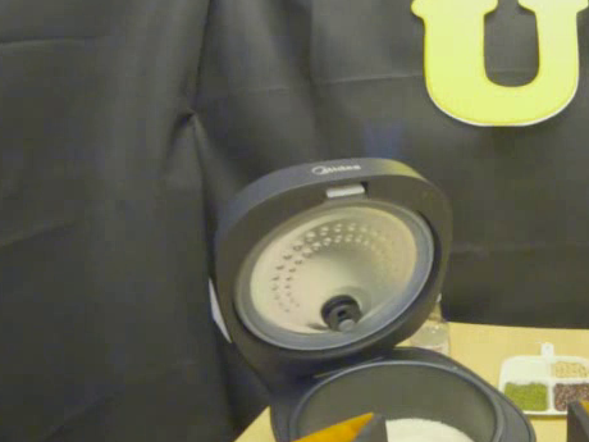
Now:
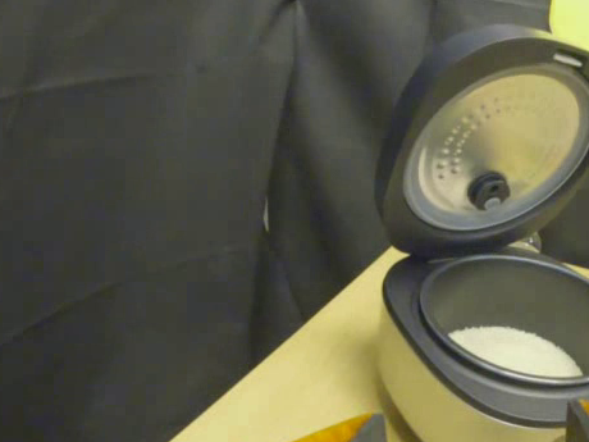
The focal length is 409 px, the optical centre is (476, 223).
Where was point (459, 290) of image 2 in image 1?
[349, 398]
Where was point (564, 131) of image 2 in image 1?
[397, 244]
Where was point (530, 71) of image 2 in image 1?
[319, 210]
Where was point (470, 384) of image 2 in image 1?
out of view
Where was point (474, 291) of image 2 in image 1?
[367, 396]
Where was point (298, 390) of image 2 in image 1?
out of view
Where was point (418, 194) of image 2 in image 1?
[272, 330]
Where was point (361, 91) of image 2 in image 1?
hidden
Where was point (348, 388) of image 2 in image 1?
out of view
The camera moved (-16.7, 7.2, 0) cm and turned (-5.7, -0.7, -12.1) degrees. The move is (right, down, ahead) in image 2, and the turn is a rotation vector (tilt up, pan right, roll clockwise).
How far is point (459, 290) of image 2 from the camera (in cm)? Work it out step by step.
In image 1: (349, 398)
Lens distortion: too large to triangulate
Depth by eye ≈ 44.9 cm
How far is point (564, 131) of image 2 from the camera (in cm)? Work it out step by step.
In image 1: (397, 244)
Lens distortion: too large to triangulate
Depth by eye ≈ 42.2 cm
